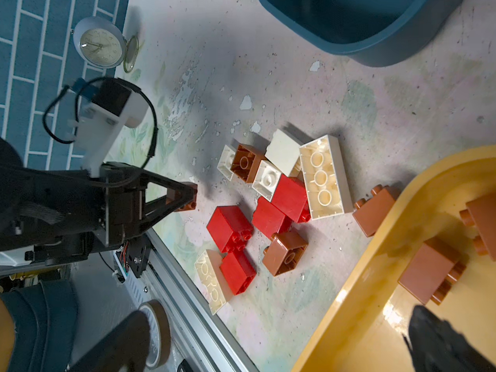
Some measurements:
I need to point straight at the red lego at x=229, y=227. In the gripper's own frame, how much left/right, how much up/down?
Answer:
4.5 cm left / 9.4 cm down
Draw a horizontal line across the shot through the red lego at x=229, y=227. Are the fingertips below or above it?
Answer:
Below
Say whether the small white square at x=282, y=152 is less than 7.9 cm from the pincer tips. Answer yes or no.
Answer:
No
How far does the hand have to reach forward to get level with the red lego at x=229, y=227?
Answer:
17.0 cm
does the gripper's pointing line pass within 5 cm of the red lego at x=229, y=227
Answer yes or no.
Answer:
No
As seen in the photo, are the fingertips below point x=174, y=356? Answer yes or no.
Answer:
No
